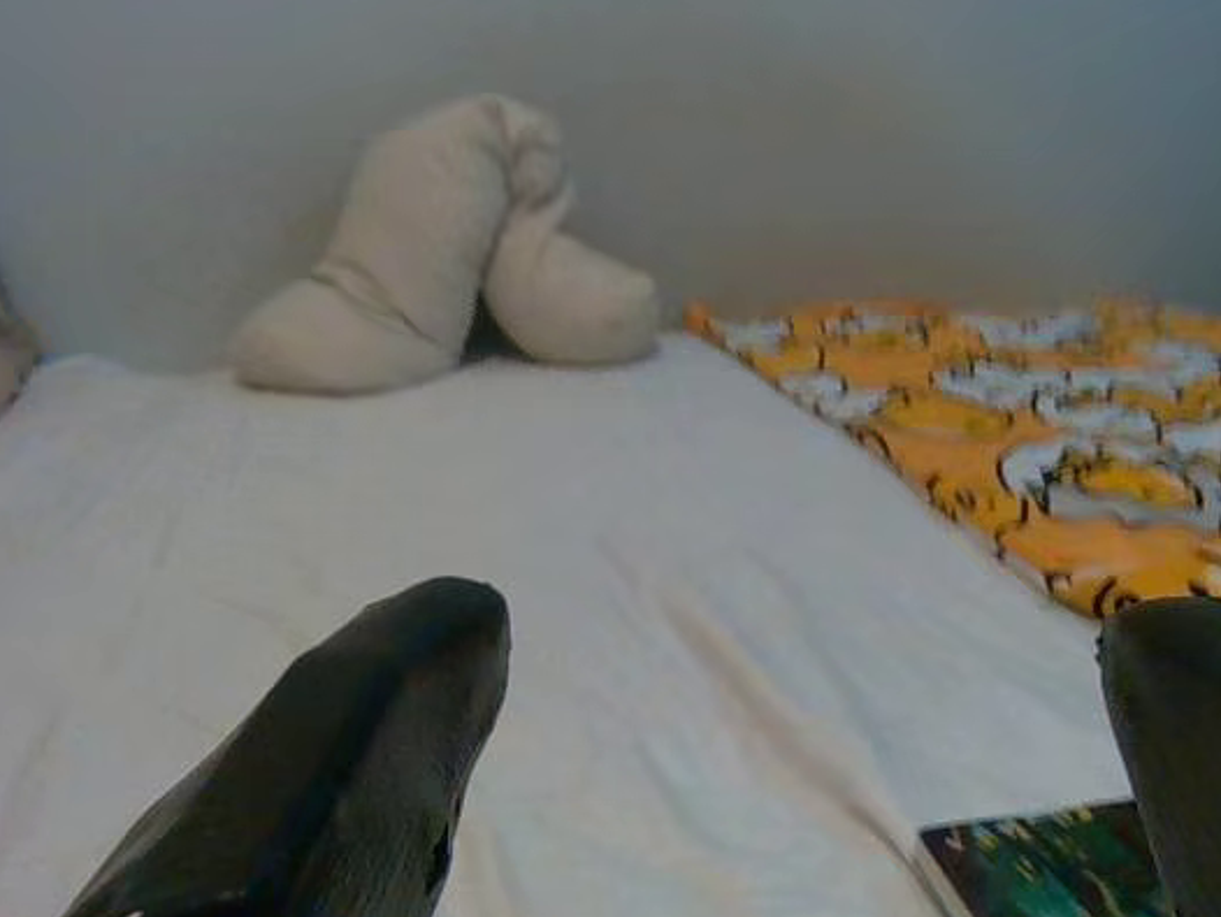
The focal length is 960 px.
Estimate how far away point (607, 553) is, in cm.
64.1
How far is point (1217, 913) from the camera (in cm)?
8.0
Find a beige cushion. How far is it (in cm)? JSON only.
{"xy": [430, 249], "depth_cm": 100.5}
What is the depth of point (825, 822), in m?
0.40
